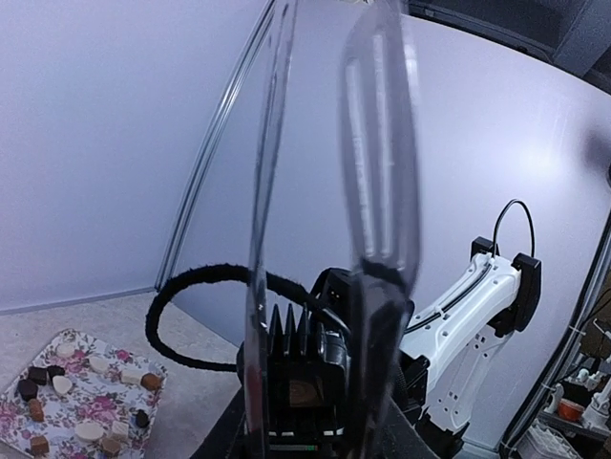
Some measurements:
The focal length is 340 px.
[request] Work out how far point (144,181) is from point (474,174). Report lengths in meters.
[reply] 0.753 m
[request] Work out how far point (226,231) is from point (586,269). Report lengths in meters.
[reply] 0.895 m
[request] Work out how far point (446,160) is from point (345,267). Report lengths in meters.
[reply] 0.330 m
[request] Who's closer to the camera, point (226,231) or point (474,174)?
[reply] Point (474,174), by the look of it.
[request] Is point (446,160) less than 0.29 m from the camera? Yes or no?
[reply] no
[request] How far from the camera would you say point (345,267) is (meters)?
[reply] It's roughly 0.751 m from the lens.
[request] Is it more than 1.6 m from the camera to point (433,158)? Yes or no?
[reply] no
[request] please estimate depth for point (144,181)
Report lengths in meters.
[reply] The depth is 0.731 m.
